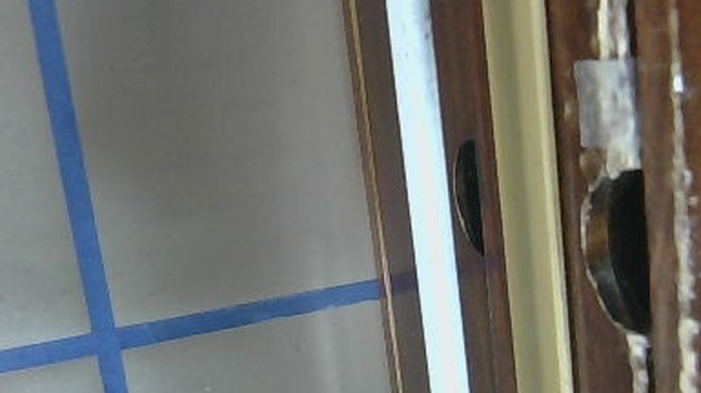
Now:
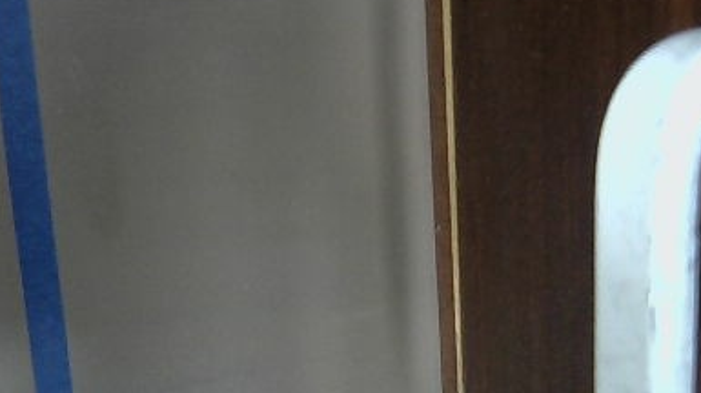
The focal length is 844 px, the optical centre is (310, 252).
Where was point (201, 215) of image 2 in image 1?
[176, 93]
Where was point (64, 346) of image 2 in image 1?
[87, 189]
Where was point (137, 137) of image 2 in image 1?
[127, 38]
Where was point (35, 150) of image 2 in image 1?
[57, 50]
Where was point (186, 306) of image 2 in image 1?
[171, 159]
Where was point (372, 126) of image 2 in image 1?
[298, 23]
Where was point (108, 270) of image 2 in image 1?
[113, 134]
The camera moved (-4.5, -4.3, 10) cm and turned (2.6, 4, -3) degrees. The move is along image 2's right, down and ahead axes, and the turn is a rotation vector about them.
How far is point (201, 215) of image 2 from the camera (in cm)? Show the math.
Match in image 1: (176, 93)
Lens distortion: small
Without the rotation = (176, 93) rotated by (-2.6, -4, 3) degrees = (124, 122)
Disparity in y = 122 − 215 = -93 px
Pixels from centre = 122 − 252 = -130 px
Depth = (focal length × move down − pixels from centre × move ahead) / disparity = (844 × (-4.3) − (-130) × 10) / (-93) = (-3629.2 − (-1300)) / (-93) = -2329.2 / (-93) = 25.0 cm
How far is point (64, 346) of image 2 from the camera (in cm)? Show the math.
Match in image 1: (87, 189)
Lens distortion: small
Without the rotation = (87, 189) rotated by (-2.6, -4, 3) degrees = (26, 213)
Disparity in y = 213 − 346 = -133 px
Pixels from centre = 213 − 252 = -39 px
Depth = (focal length × move down − pixels from centre × move ahead) / disparity = (844 × (-4.3) − (-39) × 10) / (-133) = (-3629.2 − (-390)) / (-133) = -3239.2 / (-133) = 24.4 cm
